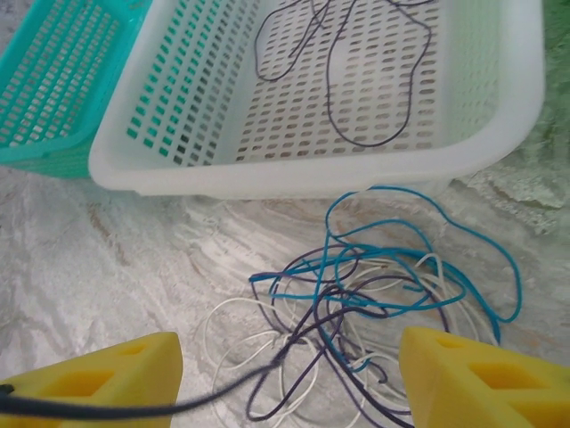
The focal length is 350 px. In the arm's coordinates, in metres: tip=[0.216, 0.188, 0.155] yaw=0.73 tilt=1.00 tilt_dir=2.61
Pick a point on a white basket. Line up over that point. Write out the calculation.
White basket: at (191, 104)
Going straight down, the gripper lands at: (392, 373)
Gap right in the picture ≈ -0.129 m
Gap up in the picture ≈ 0.219 m
Picture right, in the arm's axes = (cos(yaw), sin(yaw)) = (cos(0.73), sin(0.73)) = (0.745, 0.667)
Picture up, in the arm's axes = (-sin(yaw), cos(yaw)) = (-0.667, 0.745)
Move = gap right · picture right + gap up · picture up = -0.129 · (0.745, 0.667) + 0.219 · (-0.667, 0.745) = (-0.242, 0.077) m
Target = tip + move = (0.216, 0.188) + (-0.242, 0.077) = (-0.026, 0.265) m
Length of the move = √((-0.242)² + 0.077²) = 0.254 m
Lined up before moving (within 0.02 m)? 0.254 ≥ 0.02, so no
